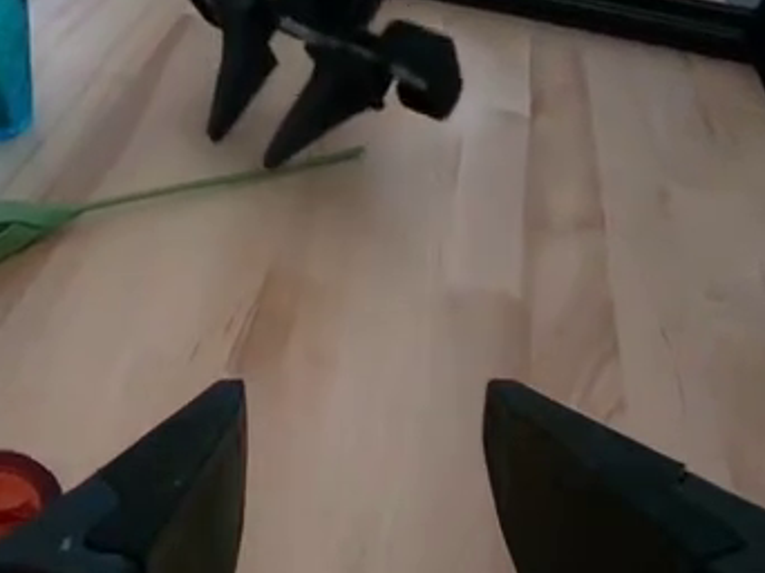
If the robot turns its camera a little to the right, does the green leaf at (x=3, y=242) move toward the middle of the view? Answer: no
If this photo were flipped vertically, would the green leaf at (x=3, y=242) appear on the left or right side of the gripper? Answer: left
